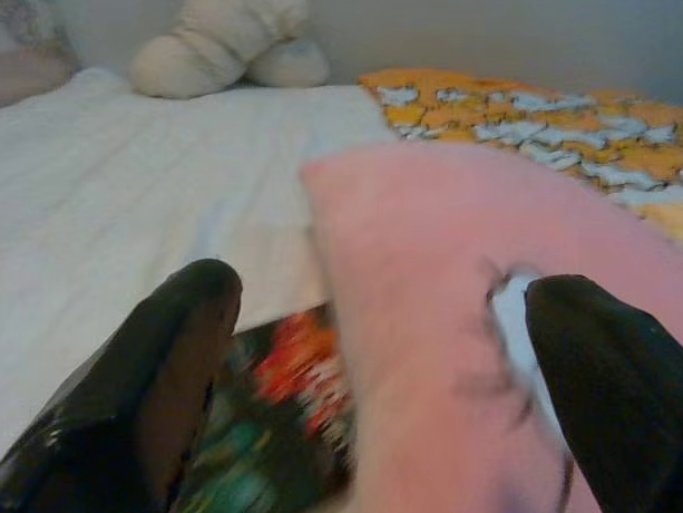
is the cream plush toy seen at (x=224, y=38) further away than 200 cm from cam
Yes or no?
no
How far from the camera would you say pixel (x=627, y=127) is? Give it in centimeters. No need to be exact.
93 cm
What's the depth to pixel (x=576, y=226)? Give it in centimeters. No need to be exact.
27 cm
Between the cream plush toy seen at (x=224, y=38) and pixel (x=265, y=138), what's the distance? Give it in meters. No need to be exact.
0.40 m
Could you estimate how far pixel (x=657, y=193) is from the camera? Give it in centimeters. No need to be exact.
62 cm
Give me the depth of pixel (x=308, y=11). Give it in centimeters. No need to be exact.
110 cm
